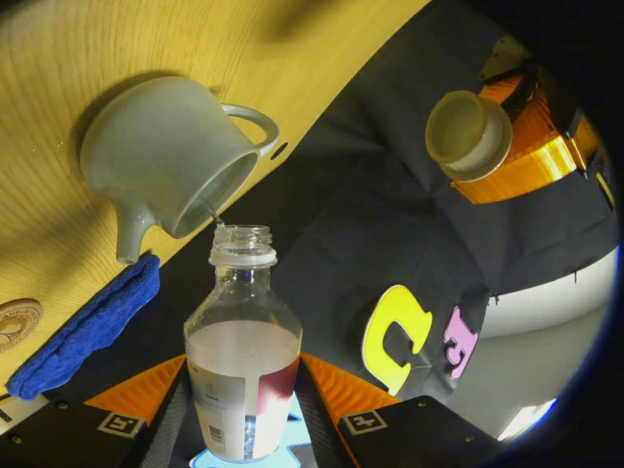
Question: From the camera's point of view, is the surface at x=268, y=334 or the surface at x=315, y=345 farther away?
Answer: The surface at x=315, y=345.

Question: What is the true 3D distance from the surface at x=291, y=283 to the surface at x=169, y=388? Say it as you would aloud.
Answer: Forty-three centimetres.

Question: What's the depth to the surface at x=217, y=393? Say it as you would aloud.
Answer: Nine centimetres.

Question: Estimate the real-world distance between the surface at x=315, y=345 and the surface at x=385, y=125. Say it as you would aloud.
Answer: Sixty-five centimetres.

